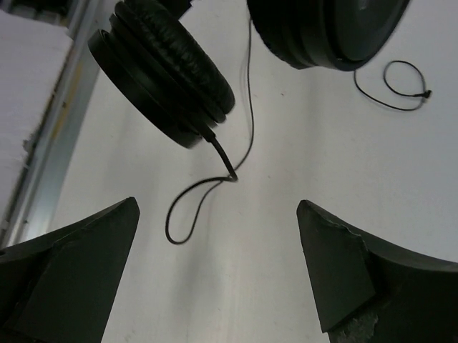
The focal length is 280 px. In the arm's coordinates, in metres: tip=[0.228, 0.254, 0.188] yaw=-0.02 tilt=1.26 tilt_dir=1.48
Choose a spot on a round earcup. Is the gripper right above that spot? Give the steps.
Round earcup: at (162, 35)
Spot straight below the gripper: (189, 244)
Error right in the picture: about -0.034 m
Error up in the picture: about 0.056 m
Picture right, in the arm's axes = (cos(yaw), sin(yaw)) = (cos(-0.02), sin(-0.02)) = (1.000, -0.020)
Picture up, in the arm's axes = (-sin(yaw), cos(yaw)) = (0.020, 1.000)
Move = error right * picture right + error up * picture up = -0.034 * (1.000, -0.020) + 0.056 * (0.020, 1.000) = (-0.033, 0.057) m
Target = tip + move = (0.228, 0.254) + (-0.033, 0.057) = (0.195, 0.311) m
Distance to move = sqrt((-0.033)^2 + 0.057^2) = 0.066 m
Lined up (within 0.02 m)? 0.066 >= 0.02, so no
